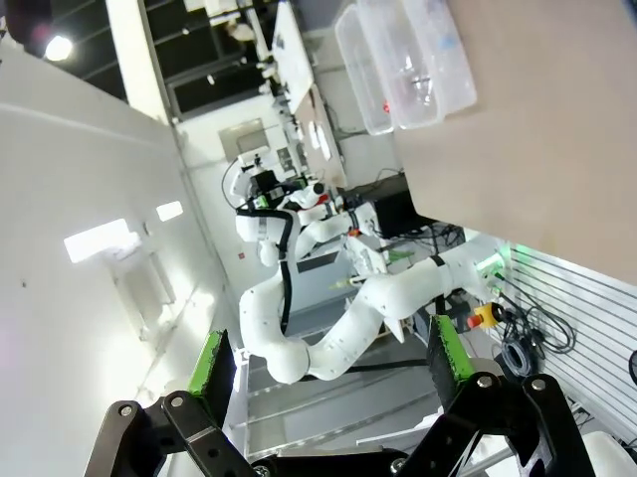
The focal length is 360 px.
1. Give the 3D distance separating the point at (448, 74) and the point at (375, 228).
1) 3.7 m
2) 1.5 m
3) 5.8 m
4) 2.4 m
2)
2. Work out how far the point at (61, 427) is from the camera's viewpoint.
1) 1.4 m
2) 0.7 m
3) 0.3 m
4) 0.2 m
1)
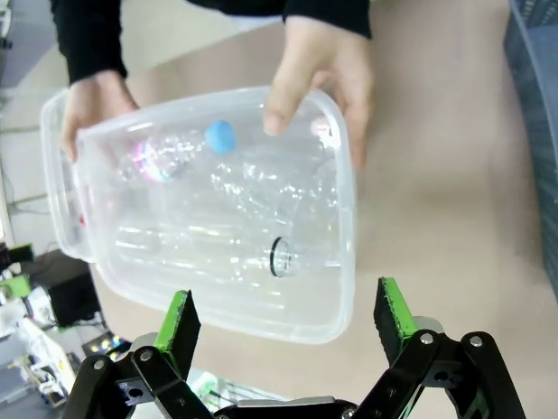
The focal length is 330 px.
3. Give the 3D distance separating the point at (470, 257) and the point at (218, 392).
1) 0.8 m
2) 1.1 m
1)
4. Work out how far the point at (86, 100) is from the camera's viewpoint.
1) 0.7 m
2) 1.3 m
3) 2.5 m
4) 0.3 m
4)
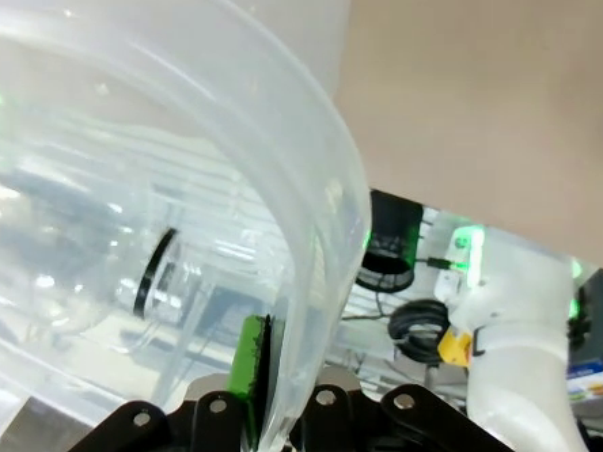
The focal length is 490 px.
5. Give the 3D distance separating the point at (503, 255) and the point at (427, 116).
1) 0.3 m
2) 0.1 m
1)
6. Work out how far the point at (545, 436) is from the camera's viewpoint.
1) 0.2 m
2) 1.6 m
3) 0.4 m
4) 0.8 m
3)
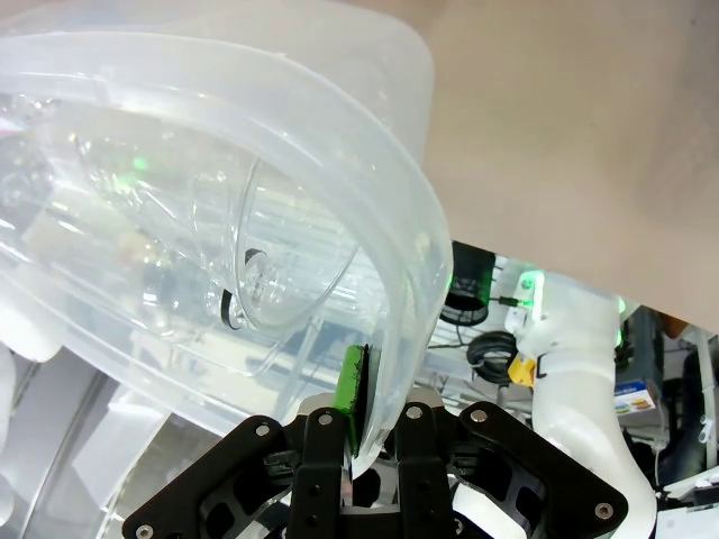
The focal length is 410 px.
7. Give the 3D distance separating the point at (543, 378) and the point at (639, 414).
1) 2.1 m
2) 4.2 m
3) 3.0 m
1)
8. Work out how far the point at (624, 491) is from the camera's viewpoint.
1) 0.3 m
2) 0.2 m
1)
